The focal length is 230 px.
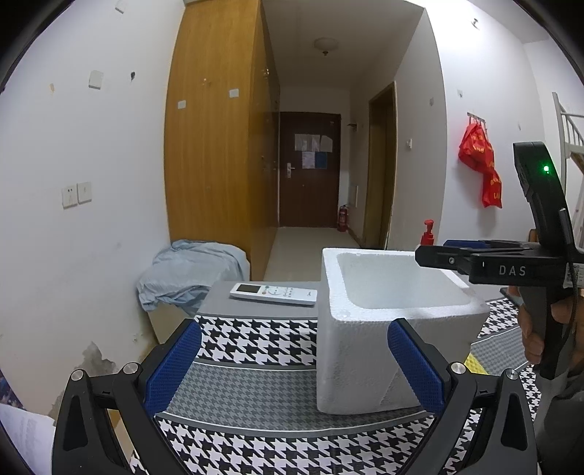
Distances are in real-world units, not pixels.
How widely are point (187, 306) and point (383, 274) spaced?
0.956 m

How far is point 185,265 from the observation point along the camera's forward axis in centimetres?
118.0

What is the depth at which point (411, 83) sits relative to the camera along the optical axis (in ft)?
4.275

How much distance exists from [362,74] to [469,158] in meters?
2.431

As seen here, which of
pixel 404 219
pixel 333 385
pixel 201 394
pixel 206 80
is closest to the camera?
pixel 333 385

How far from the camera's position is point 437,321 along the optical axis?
0.537ft

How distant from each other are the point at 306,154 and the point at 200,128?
2.666 metres

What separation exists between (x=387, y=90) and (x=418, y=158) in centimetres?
98.8

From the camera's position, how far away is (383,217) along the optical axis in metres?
2.492

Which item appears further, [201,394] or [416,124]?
[416,124]

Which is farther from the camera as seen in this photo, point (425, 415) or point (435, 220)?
point (435, 220)

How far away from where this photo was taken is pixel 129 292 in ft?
3.111

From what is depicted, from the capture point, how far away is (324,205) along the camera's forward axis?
3846mm

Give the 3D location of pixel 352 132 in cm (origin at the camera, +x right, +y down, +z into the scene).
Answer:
(95.4, -197.7, 320.1)

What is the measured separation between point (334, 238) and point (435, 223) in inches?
83.23

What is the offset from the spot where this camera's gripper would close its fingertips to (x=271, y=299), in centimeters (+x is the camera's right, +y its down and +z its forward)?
(-4.8, 6.2, 34.2)

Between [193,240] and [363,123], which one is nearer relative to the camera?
[193,240]

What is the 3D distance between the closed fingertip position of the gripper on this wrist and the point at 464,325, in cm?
17.4

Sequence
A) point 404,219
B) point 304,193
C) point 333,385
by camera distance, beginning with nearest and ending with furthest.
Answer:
point 333,385 < point 404,219 < point 304,193

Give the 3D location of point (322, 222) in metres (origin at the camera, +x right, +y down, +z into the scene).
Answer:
(0.515, -0.559, 3.954)

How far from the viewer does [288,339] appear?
0.371 meters

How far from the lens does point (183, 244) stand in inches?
54.71

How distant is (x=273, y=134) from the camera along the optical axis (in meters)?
2.670

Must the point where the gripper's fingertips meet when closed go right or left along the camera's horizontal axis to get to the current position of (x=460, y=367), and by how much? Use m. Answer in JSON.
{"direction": "right", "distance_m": 0.065}

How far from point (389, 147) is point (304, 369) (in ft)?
8.144

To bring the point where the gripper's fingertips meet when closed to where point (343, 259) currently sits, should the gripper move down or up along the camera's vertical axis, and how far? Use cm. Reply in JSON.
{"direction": "up", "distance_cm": 2.7}

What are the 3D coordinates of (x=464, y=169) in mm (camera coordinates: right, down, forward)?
(1161, -573, 1119)
